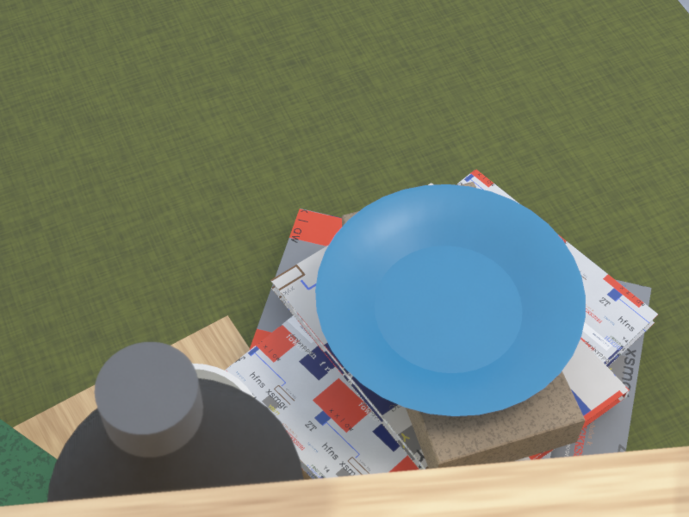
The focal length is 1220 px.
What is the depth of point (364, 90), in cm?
82.5
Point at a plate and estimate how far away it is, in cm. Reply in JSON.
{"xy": [450, 300], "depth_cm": 65.3}
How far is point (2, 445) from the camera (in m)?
0.652
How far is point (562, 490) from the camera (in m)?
0.295
